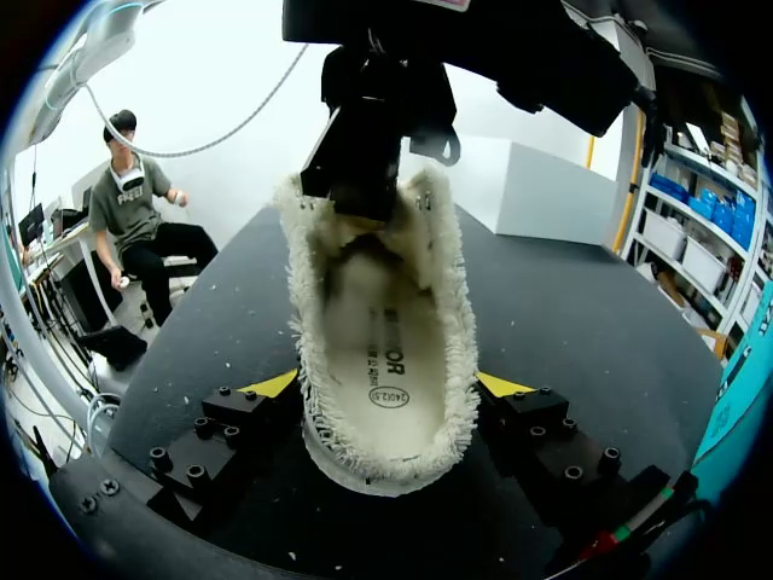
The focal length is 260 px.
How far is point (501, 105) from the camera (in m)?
1.183
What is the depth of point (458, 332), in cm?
10.0
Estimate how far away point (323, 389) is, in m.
0.086
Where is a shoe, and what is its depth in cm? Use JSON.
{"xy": [390, 422], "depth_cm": 9.1}
